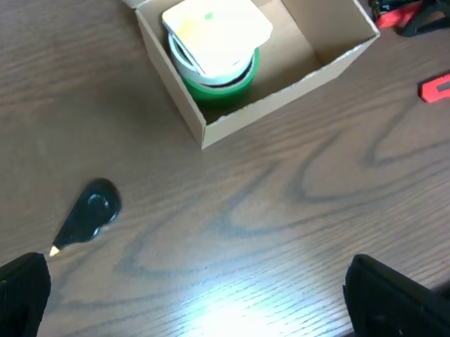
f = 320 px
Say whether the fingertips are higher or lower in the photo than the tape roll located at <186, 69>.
Lower
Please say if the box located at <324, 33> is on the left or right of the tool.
Right
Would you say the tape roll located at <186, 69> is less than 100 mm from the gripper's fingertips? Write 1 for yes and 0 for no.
0
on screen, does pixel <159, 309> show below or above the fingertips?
Below
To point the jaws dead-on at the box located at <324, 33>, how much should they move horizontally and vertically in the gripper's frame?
Right: 149 mm, up: 39 mm
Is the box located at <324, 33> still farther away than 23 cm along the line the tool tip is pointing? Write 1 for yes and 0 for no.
1
